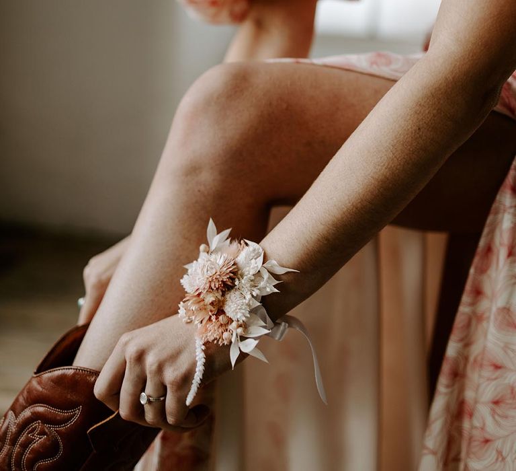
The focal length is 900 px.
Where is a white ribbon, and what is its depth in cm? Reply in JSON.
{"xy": [301, 328], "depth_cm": 71.4}
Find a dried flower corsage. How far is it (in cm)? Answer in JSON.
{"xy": [227, 297], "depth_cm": 68.3}
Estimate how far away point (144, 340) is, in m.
0.68
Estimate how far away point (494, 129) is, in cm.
76.0
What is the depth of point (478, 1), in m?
0.62
